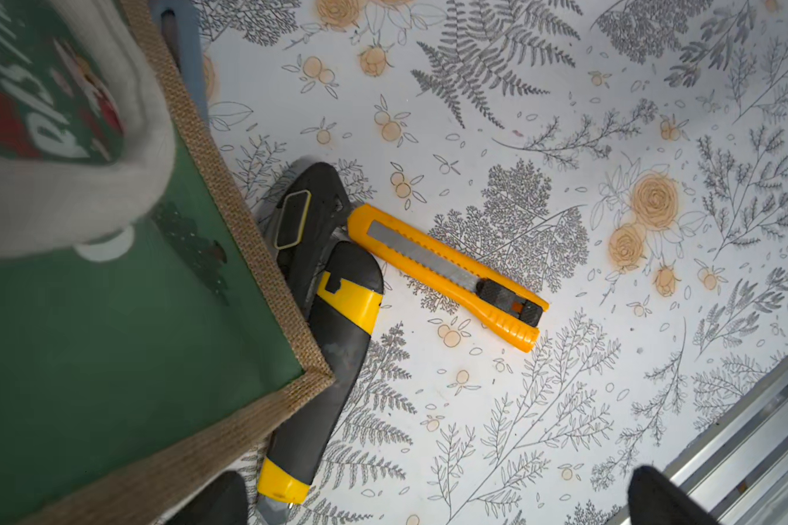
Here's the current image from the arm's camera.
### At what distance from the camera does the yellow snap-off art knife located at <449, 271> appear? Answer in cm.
26

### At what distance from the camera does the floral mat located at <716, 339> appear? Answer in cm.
30

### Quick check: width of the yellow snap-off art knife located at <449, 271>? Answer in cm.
3

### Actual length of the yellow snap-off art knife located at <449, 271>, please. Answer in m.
0.14

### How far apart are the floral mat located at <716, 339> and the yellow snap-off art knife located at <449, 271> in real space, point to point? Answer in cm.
21

